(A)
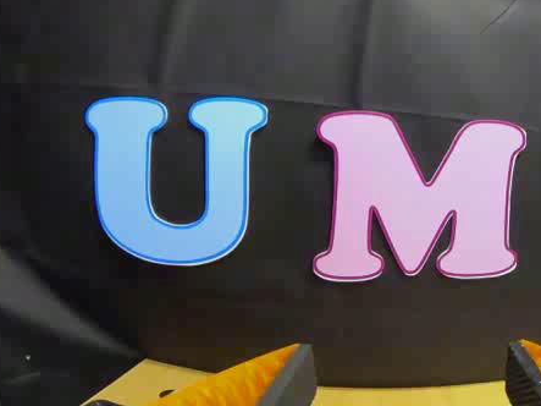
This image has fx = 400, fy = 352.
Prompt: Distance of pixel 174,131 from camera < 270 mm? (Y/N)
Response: N

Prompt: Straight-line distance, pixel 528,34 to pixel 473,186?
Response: 358 mm

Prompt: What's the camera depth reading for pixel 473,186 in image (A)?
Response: 572 mm

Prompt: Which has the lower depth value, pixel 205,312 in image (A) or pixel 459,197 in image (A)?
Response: pixel 459,197 in image (A)

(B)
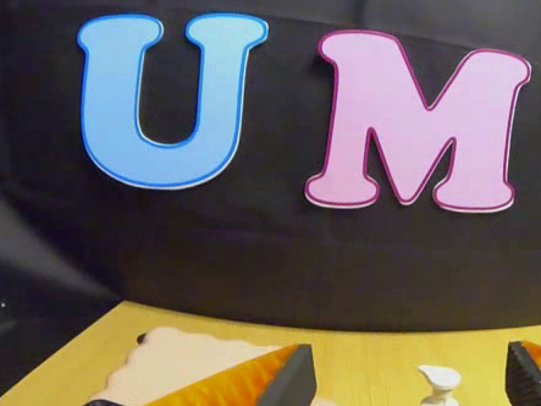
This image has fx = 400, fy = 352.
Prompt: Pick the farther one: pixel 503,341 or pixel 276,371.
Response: pixel 503,341

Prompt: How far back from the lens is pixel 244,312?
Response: 725 mm

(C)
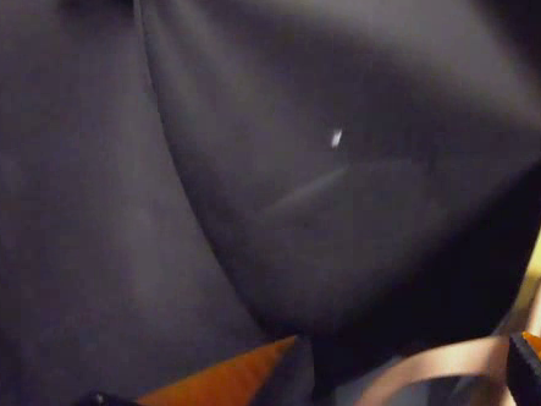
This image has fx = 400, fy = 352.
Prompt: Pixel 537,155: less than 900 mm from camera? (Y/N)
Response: Y

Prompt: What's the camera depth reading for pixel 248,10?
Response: 276 mm

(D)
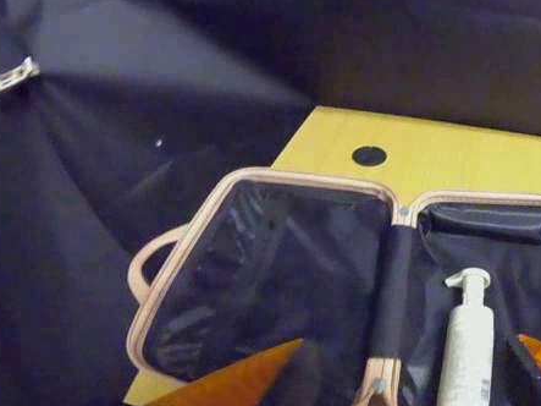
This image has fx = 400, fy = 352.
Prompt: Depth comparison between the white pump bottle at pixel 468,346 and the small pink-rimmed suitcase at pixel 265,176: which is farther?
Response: the small pink-rimmed suitcase

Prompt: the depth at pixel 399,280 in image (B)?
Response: 647 mm

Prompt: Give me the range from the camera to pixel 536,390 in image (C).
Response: 84 mm

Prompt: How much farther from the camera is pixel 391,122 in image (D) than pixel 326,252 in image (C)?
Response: 182 mm

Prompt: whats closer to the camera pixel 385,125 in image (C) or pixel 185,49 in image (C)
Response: pixel 185,49 in image (C)

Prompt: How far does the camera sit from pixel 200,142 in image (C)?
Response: 339 mm

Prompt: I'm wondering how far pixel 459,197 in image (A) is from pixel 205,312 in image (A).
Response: 509 mm

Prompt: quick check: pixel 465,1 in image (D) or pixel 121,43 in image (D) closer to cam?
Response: pixel 465,1 in image (D)

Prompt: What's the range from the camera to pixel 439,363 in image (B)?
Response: 597 mm

